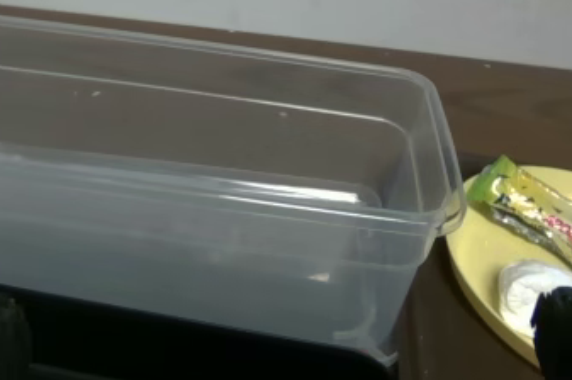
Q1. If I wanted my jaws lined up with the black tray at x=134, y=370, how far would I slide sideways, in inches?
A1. Left 2.5 in.

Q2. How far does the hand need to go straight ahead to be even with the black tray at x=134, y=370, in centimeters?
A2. 10.4 cm.

